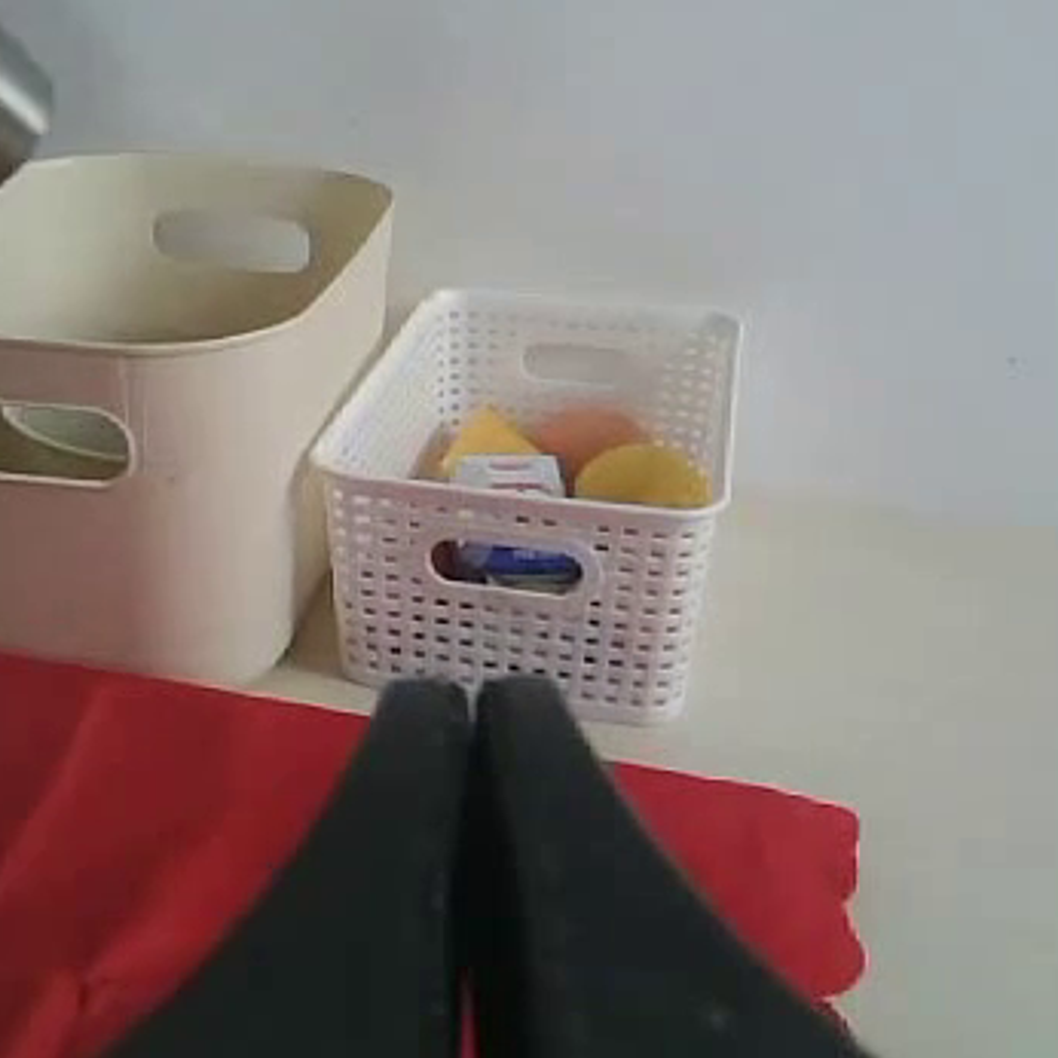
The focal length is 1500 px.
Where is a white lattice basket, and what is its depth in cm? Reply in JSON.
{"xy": [613, 634], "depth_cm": 52.5}
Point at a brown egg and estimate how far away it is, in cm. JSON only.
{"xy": [585, 429], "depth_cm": 69.8}
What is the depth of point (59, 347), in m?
0.47
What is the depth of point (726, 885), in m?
0.45
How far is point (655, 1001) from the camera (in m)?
0.07
